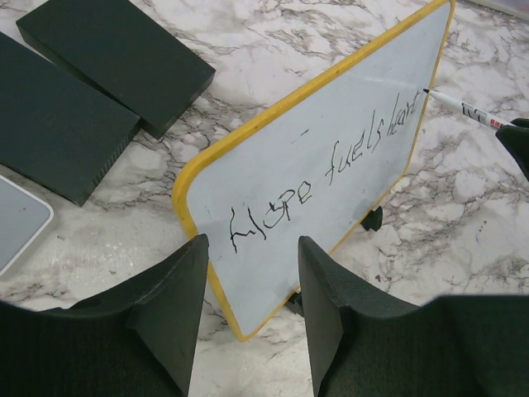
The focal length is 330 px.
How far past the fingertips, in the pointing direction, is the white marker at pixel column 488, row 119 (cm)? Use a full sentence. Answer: The white marker at pixel column 488, row 119 lies ahead of the gripper tips, along the gripper axis, by 16.0 cm.
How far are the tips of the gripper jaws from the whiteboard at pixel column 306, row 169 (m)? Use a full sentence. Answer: The whiteboard at pixel column 306, row 169 sits 0.089 m from the gripper's fingertips.
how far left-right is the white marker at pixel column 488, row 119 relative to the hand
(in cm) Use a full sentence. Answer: Compared with the fingertips, the white marker at pixel column 488, row 119 sits off to the side by 20.5 cm right.
